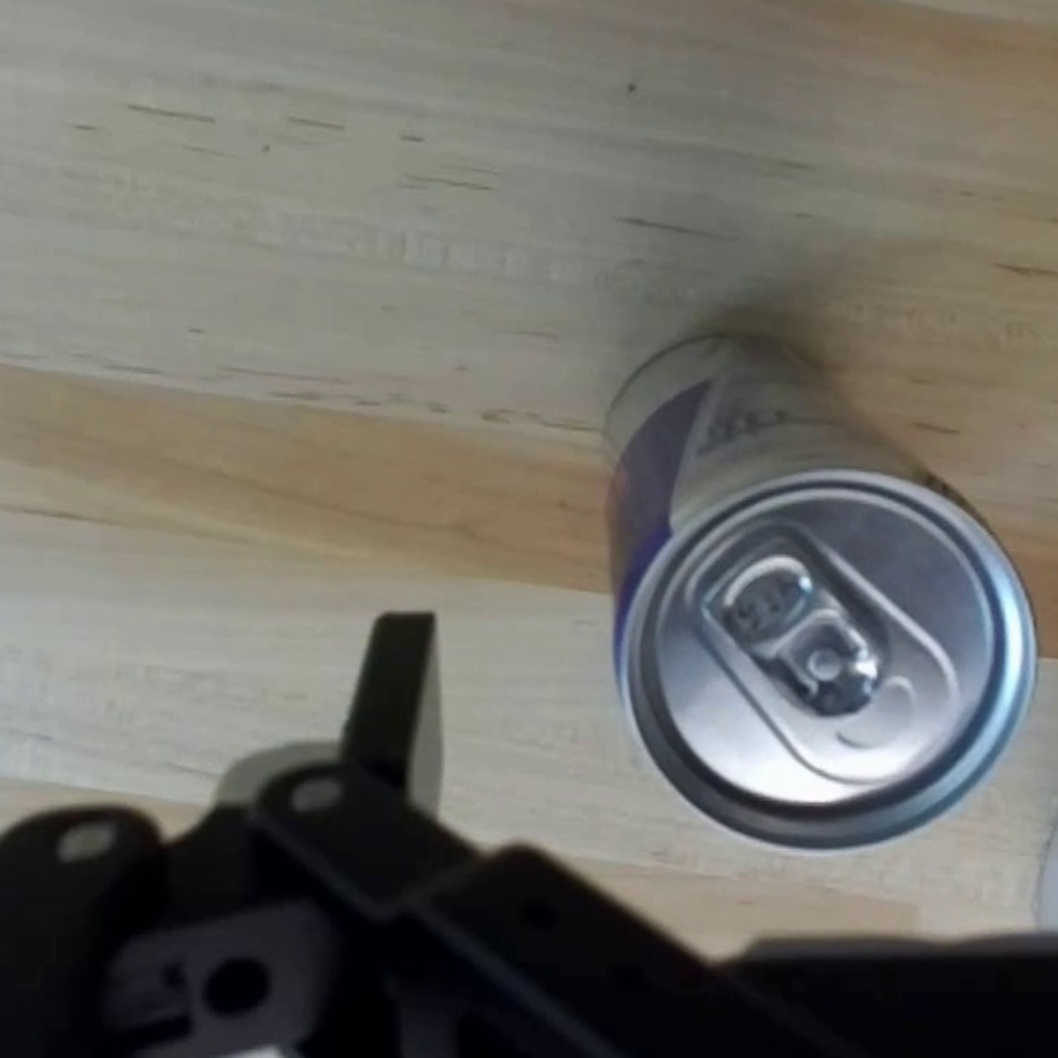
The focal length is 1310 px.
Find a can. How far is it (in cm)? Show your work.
Pixel: (821, 633)
Edge pixels: (654, 758), (907, 457)
Apparent size = sqrt((907 - 654)^2 + (758 - 457)^2) = 393 px
Actual size: about 5.4 cm
Distance from the camera = focal length * actual size / apparent size = 1310 * 5.4 / 393 = 18.0 cm
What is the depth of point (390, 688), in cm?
13.7
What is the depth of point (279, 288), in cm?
29.7
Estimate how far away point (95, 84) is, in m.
0.288
